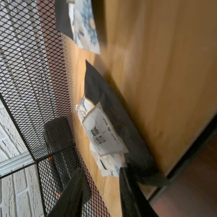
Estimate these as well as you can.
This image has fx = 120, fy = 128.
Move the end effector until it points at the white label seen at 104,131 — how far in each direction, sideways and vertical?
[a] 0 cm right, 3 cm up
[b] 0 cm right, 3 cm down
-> [a]
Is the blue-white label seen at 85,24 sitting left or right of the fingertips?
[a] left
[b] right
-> [a]
